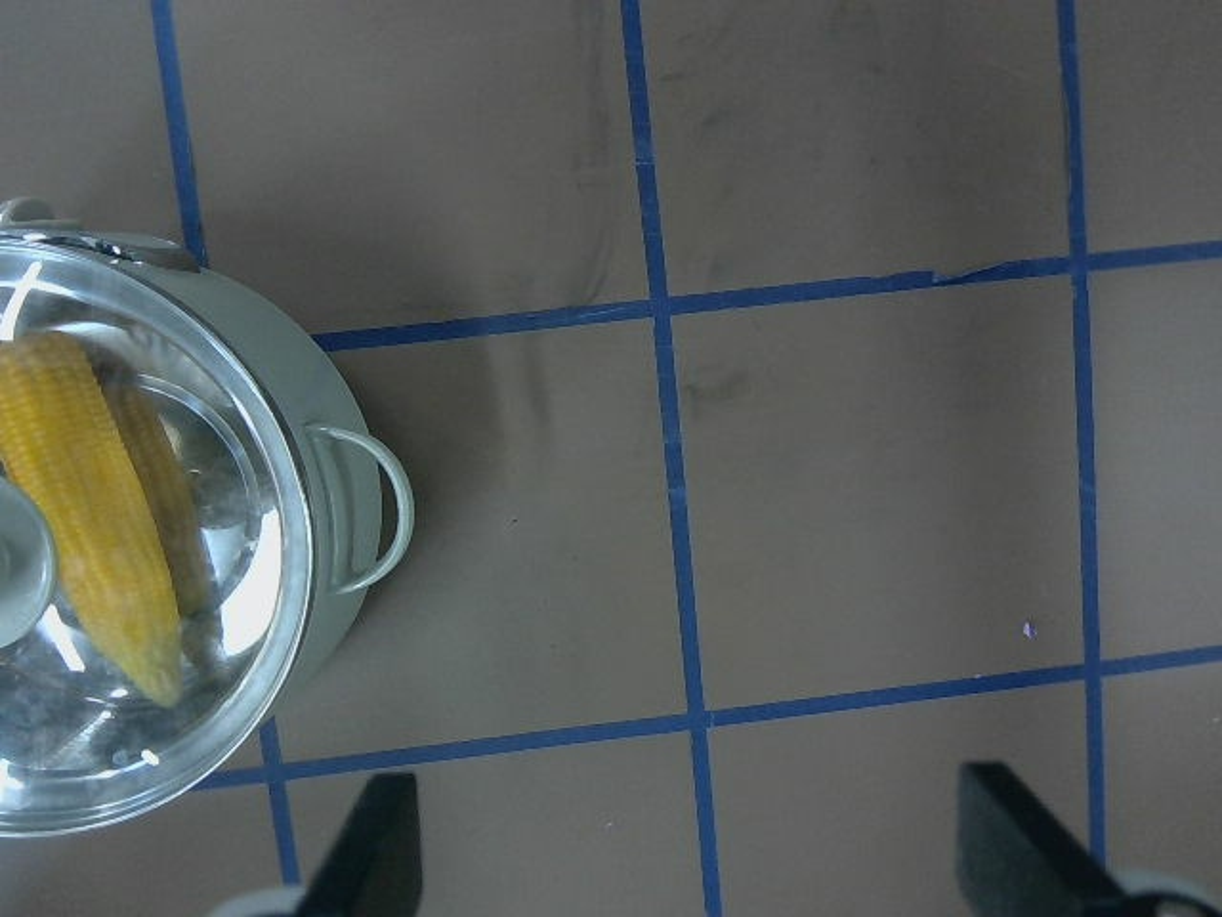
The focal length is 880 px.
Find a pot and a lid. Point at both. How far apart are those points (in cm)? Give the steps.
Pot: pixel (277, 463), depth ≈ 35.1 cm
Lid: pixel (149, 469), depth ≈ 41.8 cm
Difference across the image ≈ 8.7 cm
Depth difference = 41.8 - 35.1 = 6.7 cm
Total distance = √(difference across the image² + depth difference²) = √(8.7² + 6.7²) = 11.0 cm
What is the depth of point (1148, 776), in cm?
53.5
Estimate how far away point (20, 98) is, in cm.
45.4
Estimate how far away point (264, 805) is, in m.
0.506
